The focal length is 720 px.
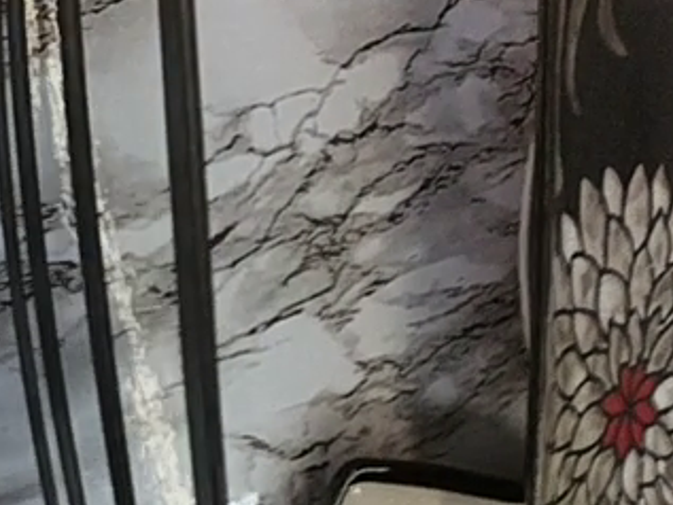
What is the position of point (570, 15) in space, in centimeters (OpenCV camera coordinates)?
(5.8, -5.9, 16.6)

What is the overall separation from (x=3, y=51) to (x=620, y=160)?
16.5 centimetres

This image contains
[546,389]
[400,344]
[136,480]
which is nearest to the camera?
[546,389]

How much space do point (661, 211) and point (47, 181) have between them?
17.2cm

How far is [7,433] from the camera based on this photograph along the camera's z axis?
17.0 centimetres

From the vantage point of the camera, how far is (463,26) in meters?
0.214

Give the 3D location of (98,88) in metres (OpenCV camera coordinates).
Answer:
(-0.059, -0.043, 0.173)

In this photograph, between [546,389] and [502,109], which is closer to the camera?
[546,389]

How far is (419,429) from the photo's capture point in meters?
0.221

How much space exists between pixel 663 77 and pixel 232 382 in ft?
0.506

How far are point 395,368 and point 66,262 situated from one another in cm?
10.1

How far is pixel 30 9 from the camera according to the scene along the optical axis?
16.4 centimetres

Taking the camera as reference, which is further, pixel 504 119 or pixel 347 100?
pixel 504 119

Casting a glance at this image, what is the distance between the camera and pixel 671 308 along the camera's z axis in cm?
20.8

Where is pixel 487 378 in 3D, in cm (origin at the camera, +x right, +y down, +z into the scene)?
(5.0, 4.1, 23.0)

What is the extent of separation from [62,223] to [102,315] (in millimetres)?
26

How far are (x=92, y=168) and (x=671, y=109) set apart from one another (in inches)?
6.50

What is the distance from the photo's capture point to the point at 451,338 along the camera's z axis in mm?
222

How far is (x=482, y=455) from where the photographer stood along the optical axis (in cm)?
23.2

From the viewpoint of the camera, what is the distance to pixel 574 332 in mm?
183

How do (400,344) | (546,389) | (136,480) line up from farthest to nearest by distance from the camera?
1. (400,344)
2. (136,480)
3. (546,389)

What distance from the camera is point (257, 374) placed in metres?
0.197

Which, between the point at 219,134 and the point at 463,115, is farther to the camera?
the point at 463,115
